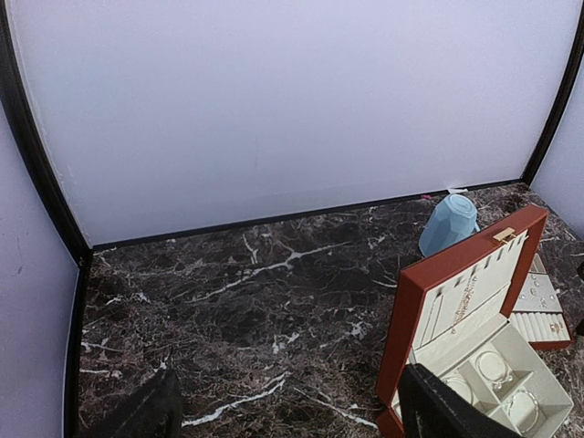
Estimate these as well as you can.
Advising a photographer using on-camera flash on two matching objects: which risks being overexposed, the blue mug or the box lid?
The box lid.
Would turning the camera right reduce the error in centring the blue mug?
Yes.
